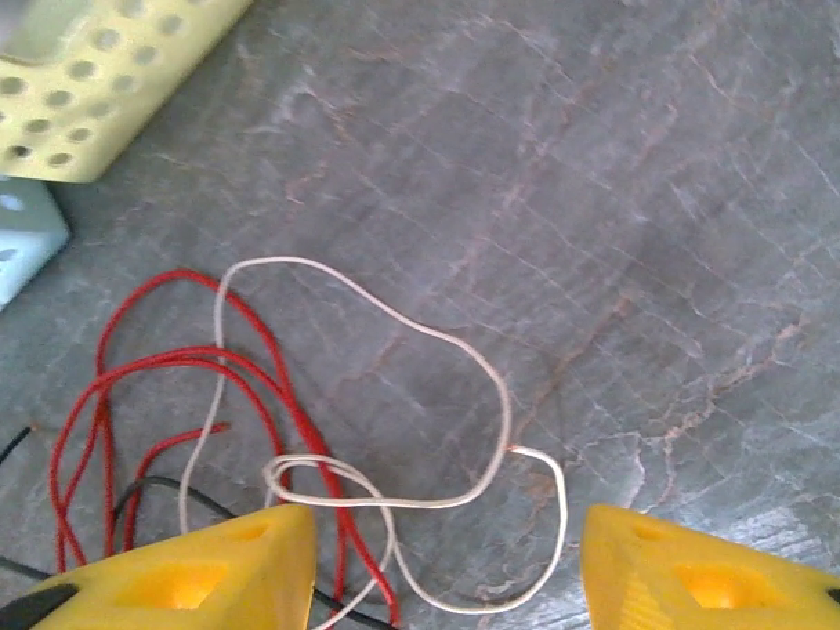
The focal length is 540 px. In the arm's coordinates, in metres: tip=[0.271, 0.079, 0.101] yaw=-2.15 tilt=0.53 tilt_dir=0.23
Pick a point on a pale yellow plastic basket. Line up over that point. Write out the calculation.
Pale yellow plastic basket: pixel (90, 68)
Spot straight below the gripper: (555, 412)
Offset right in the image ~ -0.149 m
Offset up in the image ~ 0.114 m
Image right, in the arm's axes = (cos(yaw), sin(yaw)) = (cos(-2.15), sin(-2.15)) = (-0.547, -0.837)
Image up, in the arm's axes = (-sin(yaw), cos(yaw)) = (0.837, -0.547)
Move = offset right * image right + offset up * image up = -0.149 * (-0.547, -0.837) + 0.114 * (0.837, -0.547) = (0.177, 0.062) m
Goal = tip + move = (0.271, 0.079) + (0.177, 0.062) = (0.448, 0.141) m
Distance to move = sqrt(0.177**2 + 0.062**2) = 0.188 m
Lined up already (within 0.02 m)? 0.188 >= 0.02, so no
